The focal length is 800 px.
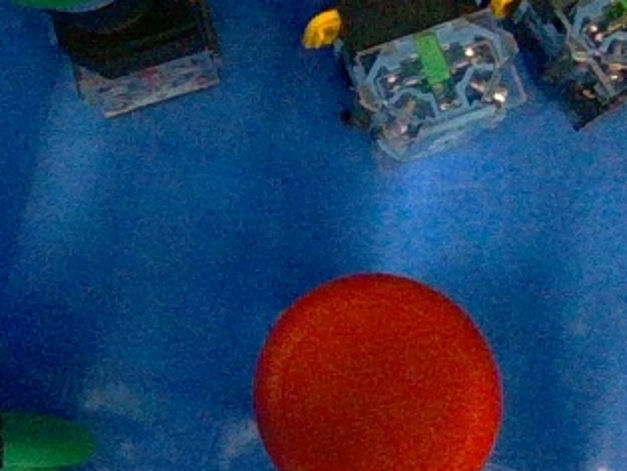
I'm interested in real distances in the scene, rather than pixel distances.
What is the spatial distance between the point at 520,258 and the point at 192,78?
0.301 feet

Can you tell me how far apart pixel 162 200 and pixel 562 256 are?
0.10 meters

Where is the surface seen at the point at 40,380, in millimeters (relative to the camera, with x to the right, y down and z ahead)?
(-68, 36, 193)

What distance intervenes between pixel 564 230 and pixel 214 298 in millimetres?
87

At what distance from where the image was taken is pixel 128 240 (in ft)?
0.66

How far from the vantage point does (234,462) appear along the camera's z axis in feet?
0.62

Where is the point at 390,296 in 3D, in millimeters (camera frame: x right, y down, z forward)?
(12, 10, 127)

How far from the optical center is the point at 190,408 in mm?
191

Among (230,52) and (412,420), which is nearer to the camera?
(412,420)

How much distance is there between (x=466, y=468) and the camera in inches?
4.72

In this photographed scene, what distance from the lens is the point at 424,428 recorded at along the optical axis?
0.12 metres

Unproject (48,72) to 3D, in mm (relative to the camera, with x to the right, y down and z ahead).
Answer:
(-71, -44, 210)

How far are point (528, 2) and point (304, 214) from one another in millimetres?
72

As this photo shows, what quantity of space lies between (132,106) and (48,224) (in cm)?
3.7

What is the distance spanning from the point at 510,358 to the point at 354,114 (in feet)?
0.23

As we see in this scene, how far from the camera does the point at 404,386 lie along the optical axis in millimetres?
122

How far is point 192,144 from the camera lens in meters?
0.21

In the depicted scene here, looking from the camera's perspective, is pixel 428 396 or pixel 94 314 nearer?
pixel 428 396

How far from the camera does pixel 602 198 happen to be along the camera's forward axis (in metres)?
0.20

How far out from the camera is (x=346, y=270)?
198 millimetres
